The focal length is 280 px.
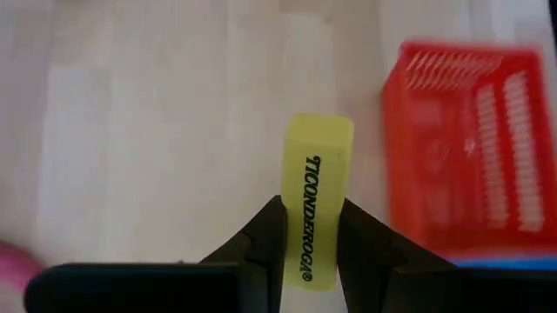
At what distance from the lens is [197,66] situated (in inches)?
9.56

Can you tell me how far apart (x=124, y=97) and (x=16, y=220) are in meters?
0.120

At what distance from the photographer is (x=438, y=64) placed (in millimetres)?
226

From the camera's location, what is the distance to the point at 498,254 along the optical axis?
7.56 inches

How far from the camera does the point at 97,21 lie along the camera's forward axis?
9.38 inches

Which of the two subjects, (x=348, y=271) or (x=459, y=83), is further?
(x=459, y=83)

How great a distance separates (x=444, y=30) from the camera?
278mm

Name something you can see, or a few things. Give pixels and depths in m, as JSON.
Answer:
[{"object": "little yellow eraser", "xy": [315, 199], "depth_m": 0.088}]

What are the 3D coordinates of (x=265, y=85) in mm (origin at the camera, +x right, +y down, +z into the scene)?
(-13, -65, 248)

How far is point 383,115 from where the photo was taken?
25.7cm

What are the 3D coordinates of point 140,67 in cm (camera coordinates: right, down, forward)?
(-11.9, -7.8, 23.7)

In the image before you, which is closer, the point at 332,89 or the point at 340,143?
the point at 340,143

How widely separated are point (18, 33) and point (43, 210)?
0.483 feet

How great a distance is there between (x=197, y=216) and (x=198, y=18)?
17.3 cm

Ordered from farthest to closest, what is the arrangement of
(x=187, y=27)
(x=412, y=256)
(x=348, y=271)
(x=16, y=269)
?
1. (x=187, y=27)
2. (x=16, y=269)
3. (x=348, y=271)
4. (x=412, y=256)

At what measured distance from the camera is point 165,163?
228mm

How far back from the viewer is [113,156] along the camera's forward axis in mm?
224

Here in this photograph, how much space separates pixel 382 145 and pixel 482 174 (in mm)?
96
